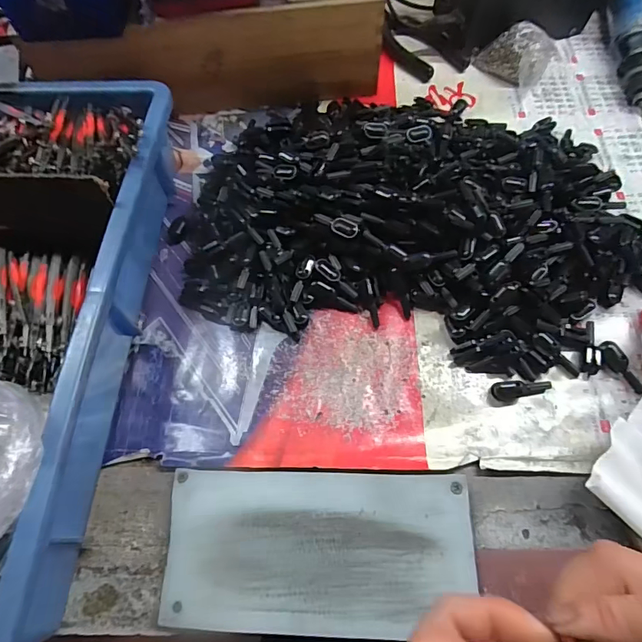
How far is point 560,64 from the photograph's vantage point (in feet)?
1.62

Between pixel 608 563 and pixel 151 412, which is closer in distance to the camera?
pixel 608 563

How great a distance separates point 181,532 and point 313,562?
0.09 m

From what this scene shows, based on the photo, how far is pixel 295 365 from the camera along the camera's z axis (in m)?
0.35

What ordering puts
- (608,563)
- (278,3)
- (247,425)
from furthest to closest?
(278,3) → (247,425) → (608,563)

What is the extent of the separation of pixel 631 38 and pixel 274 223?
1.417ft

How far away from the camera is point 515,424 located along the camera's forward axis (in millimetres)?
321

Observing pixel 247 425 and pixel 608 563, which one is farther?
pixel 247 425

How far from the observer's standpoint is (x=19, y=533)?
0.23 metres

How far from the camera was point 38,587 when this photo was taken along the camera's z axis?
23.4cm

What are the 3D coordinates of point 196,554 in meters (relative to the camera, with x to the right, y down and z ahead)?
(-0.080, 0.151, 0.283)

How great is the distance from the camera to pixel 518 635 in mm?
176

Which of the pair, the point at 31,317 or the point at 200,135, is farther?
the point at 200,135

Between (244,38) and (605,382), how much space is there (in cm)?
43.9

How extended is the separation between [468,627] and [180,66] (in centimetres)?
50.0

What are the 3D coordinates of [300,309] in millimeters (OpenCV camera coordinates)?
(-17, -10, 364)

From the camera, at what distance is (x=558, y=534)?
0.29 metres

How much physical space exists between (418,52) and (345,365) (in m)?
0.39

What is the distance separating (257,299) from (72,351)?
0.14 m

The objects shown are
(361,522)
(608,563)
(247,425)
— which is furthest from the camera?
(247,425)

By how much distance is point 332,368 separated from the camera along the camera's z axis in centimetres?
34.6

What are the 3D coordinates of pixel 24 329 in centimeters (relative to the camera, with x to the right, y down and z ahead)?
(-21.1, 0.6, 31.3)

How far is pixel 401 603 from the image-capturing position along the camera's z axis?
26.7 cm
